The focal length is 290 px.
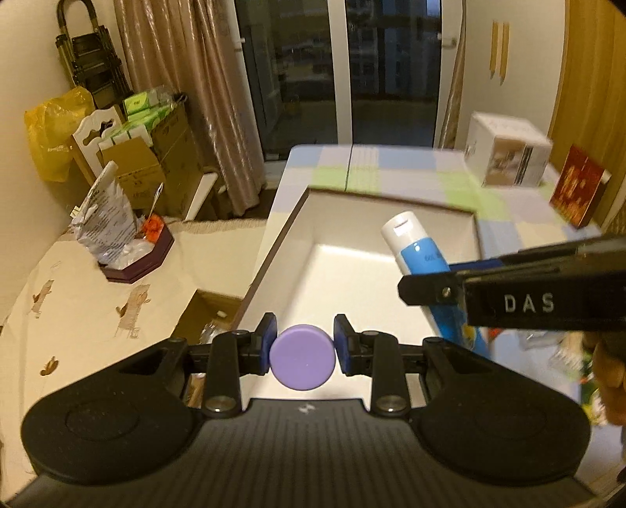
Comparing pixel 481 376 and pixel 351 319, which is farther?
pixel 351 319

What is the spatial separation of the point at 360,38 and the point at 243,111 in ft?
2.889

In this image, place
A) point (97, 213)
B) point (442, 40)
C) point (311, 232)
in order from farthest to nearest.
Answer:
point (442, 40)
point (97, 213)
point (311, 232)

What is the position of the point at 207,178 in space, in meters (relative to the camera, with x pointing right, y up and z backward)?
(-0.490, 0.351, -1.357)

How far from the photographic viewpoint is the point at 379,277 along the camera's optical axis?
44.1cm

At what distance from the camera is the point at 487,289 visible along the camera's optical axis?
0.084m

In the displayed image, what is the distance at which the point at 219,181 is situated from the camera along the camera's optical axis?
59.52 inches

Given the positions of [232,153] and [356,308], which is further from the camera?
[232,153]

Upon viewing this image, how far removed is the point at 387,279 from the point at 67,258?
1303 mm

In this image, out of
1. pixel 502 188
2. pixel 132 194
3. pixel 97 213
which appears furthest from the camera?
pixel 132 194

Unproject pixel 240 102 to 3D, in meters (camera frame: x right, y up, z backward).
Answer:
(-0.387, 0.859, -1.521)

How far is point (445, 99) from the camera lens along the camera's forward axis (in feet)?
4.554

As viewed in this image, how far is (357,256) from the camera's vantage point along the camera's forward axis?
47.4 cm

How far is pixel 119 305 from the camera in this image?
788mm

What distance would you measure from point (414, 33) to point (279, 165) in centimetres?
133.0

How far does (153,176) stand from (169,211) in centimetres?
16.7

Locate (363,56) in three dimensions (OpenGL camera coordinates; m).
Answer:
(0.374, 1.265, -1.581)

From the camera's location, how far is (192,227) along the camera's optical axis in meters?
1.016

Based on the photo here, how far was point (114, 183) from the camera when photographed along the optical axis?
0.847 meters

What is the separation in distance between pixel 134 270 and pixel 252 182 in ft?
3.517

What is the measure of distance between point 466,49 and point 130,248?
1.720m

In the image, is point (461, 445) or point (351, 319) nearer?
point (461, 445)

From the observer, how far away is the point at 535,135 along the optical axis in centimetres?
50.0
